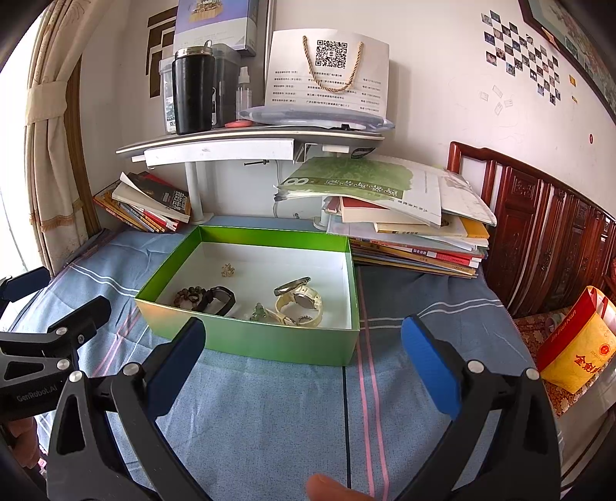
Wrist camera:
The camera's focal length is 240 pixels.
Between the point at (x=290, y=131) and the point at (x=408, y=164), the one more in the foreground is the point at (x=290, y=131).
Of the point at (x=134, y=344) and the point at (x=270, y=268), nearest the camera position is the point at (x=134, y=344).
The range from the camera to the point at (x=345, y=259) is 15.9 in.
